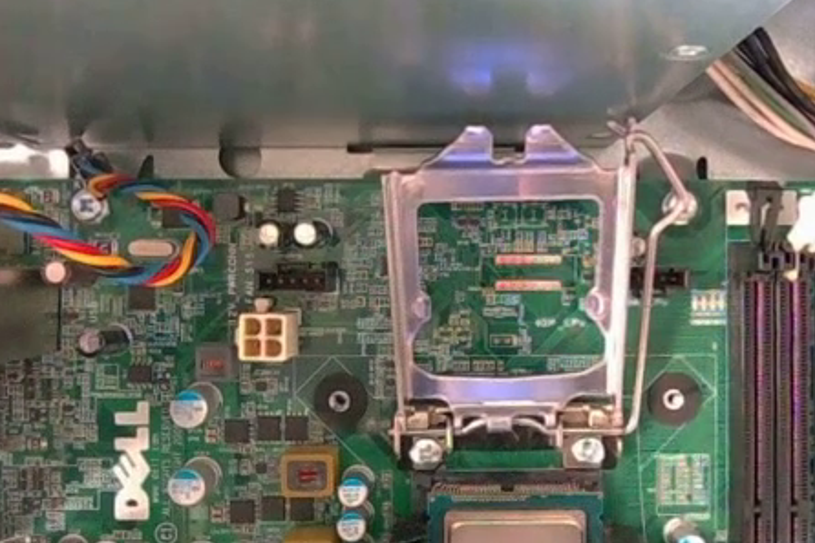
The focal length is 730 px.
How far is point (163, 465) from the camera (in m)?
0.16
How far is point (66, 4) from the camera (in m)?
0.08
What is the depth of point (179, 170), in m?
0.17
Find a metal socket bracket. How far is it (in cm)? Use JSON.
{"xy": [554, 170], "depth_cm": 13.7}
